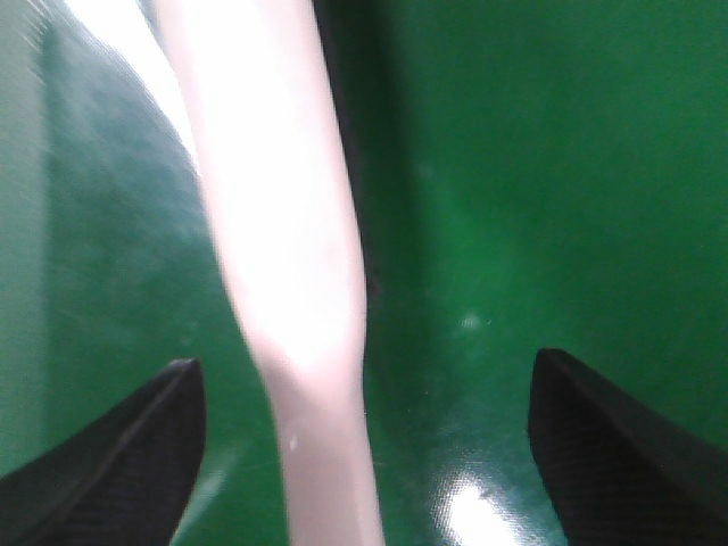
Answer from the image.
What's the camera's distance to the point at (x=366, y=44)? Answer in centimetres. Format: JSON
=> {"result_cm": 19}
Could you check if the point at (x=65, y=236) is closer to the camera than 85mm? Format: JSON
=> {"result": false}
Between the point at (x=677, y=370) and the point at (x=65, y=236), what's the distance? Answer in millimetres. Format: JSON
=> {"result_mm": 229}
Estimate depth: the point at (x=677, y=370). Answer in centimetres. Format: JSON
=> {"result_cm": 20}
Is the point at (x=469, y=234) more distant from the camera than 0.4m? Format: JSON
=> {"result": false}
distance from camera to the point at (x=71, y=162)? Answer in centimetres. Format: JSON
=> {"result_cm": 21}
